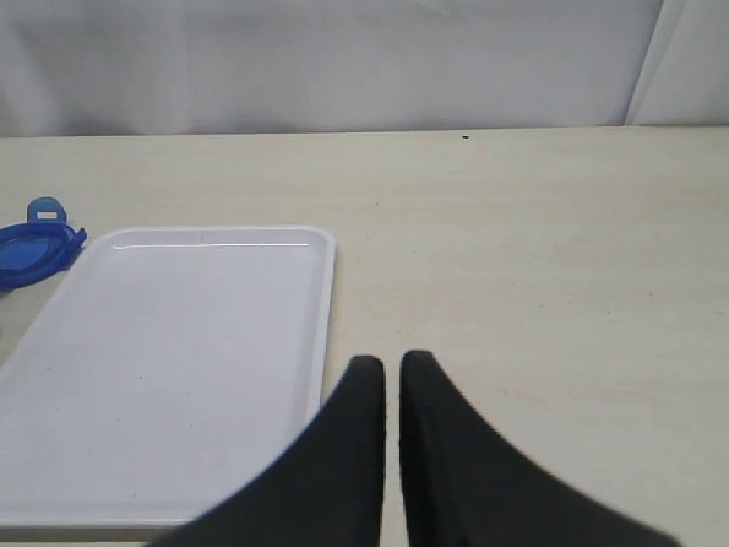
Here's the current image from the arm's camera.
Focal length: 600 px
(1) For this image, determine the depth of pixel (424,102). Report lengths in inches.
Solution: 26.6
(2) Pixel (183,369) is it farther from camera than pixel (130,42)?
Solution: No
(3) please estimate depth for pixel (484,175)
Report lengths in inches.
Solution: 23.6
(4) How far from the camera would you say pixel (283,254) is, in inches?
Solution: 19.5
(5) Compute the depth of pixel (348,290) in camera coordinates. Report lengths in inches.
Solution: 17.9
(6) Check: pixel (121,523) nearer than 8.7 in to camera?
Solution: No
